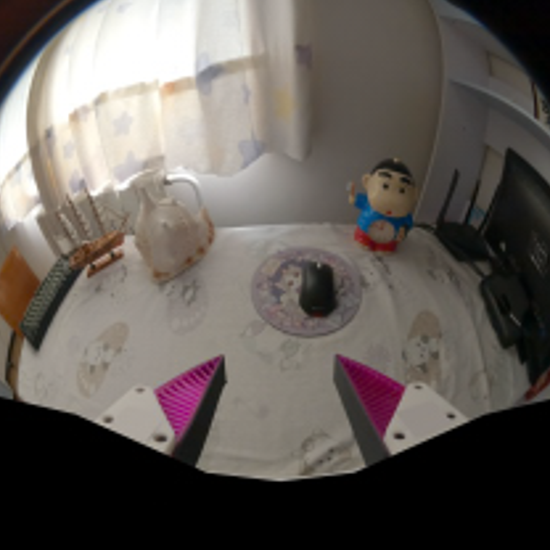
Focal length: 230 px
How big is the depth gap between the spot at column 453, row 308 and the spot at column 281, row 461?
16.1cm.
What's the camera's distance to the spot at column 257, row 434?
28.3cm.
From the viewpoint of this shot, is the spot at column 395, row 175 under 60cm away? Yes or no?
Yes.
Between the spot at column 297, row 376 and the spot at column 247, row 247, what's closest to the camera?
The spot at column 297, row 376.
the depth at the spot at column 120, row 154?
54.1cm.
Report the point-to-point distance between the spot at column 257, row 434 and the spot at column 120, row 154.
82.8cm.
Give me the direct distance from the spot at column 395, row 175 to the spot at column 297, row 376.
41.5cm.
